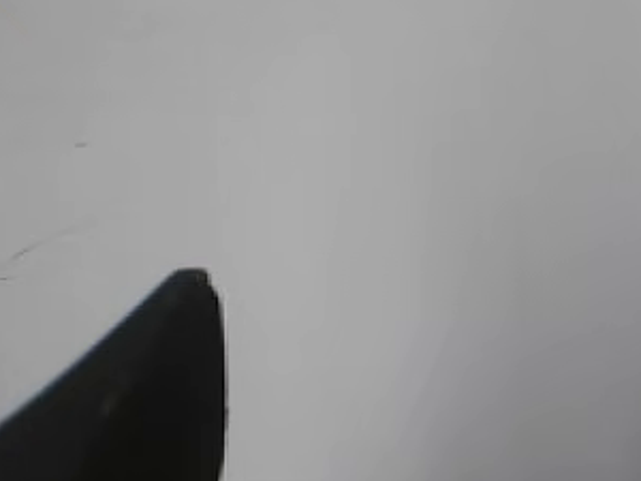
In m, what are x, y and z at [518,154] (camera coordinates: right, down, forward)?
(0.072, -0.031, 0.380)

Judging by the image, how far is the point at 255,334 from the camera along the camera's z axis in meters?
0.36

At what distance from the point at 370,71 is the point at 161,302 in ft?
1.01

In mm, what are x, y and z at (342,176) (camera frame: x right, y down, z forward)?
(8, -23, 388)

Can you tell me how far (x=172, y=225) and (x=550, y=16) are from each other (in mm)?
168

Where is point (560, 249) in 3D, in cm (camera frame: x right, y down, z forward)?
(8.3, 0.4, 36.1)

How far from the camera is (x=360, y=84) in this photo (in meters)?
0.41

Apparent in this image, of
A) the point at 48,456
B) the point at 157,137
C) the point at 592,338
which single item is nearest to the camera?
the point at 48,456

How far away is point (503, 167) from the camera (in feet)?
1.24

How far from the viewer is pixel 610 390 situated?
1.102 feet

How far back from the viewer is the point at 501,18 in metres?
0.41

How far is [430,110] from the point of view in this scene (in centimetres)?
39.6

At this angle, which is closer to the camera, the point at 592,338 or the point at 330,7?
the point at 592,338

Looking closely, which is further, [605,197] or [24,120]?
[24,120]

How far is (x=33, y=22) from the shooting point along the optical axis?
443 millimetres

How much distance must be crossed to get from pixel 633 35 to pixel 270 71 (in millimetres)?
145

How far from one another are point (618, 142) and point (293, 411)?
0.15 metres

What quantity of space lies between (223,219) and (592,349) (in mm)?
138

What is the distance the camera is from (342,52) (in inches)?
16.32

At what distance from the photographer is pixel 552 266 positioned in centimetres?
35.8

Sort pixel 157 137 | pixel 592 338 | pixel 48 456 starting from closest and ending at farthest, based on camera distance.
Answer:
pixel 48 456 → pixel 592 338 → pixel 157 137

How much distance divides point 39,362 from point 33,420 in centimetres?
28.8

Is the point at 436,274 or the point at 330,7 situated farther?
the point at 330,7
